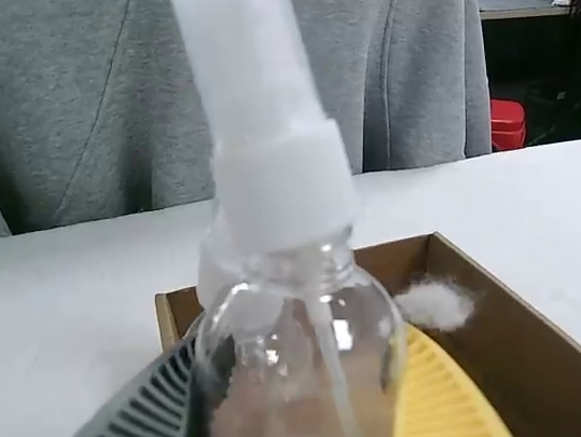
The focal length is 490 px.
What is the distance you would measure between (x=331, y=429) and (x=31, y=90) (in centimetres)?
32.5

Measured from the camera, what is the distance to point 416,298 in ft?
0.90

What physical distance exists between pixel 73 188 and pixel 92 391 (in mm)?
195

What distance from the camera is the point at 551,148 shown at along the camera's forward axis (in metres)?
0.50

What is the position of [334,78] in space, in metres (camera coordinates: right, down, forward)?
(0.036, -0.113, 0.398)

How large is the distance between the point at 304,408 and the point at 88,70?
11.94 inches

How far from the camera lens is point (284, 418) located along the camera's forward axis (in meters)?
0.12

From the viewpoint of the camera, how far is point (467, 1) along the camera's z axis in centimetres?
43.0

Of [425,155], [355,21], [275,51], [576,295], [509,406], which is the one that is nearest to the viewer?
[275,51]

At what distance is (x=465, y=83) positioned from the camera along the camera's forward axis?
460mm

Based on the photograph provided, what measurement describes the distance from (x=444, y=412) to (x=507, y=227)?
0.28m

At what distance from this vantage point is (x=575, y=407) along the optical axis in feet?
0.61

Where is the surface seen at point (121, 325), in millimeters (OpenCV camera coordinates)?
(-99, 62, 281)

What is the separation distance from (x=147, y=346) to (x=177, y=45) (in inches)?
8.08

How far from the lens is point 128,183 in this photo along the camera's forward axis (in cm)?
40.0

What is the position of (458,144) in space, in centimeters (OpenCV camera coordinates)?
(15.9, -7.0, 46.5)

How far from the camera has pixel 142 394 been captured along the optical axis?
12.6cm

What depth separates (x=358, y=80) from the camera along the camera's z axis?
1.340 ft

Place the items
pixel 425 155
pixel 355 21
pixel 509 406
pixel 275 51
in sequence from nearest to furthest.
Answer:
pixel 275 51 < pixel 509 406 < pixel 355 21 < pixel 425 155

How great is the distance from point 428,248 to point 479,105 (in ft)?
0.88

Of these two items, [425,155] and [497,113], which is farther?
[497,113]

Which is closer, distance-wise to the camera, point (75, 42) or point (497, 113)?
point (75, 42)
